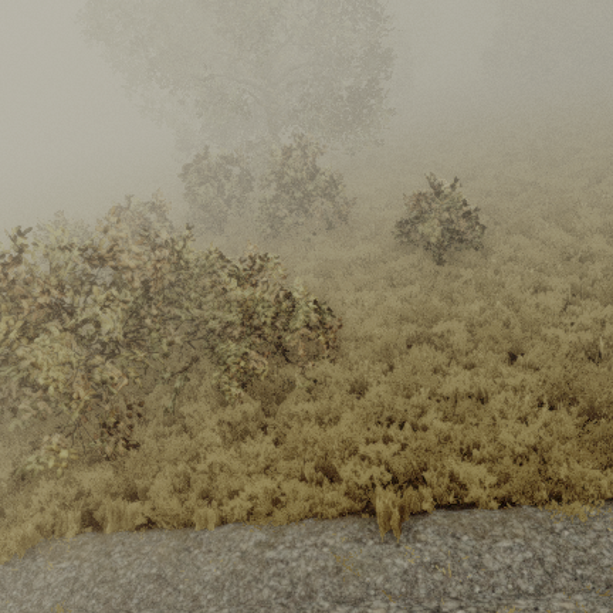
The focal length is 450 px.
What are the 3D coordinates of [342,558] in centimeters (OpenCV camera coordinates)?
(39, 270, 458)

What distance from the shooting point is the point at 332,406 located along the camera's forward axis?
22.2 feet

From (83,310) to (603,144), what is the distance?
20.8 metres

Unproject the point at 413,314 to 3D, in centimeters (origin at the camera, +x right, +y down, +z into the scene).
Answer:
(220, 21, 936)

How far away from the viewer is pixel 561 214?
12.7 metres

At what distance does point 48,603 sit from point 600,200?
15939 millimetres

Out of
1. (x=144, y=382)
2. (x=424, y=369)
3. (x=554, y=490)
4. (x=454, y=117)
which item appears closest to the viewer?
(x=554, y=490)

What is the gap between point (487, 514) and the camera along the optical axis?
4870mm

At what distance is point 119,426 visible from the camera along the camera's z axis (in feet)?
21.9

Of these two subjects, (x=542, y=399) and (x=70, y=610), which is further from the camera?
(x=542, y=399)

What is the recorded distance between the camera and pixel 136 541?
5.26 meters

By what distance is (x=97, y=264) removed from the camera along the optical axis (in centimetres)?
718

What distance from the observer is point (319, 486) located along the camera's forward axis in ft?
20.0

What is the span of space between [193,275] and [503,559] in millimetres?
6778

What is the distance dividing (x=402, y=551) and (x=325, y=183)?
11659 millimetres

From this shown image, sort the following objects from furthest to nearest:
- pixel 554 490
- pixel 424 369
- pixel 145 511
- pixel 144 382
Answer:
pixel 144 382 > pixel 424 369 > pixel 145 511 > pixel 554 490

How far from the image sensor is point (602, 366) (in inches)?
283

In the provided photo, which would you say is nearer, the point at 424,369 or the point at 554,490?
the point at 554,490

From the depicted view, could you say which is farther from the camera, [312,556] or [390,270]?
[390,270]

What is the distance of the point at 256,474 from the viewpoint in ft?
20.3

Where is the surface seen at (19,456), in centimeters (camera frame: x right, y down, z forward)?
(-493, 259, 752)
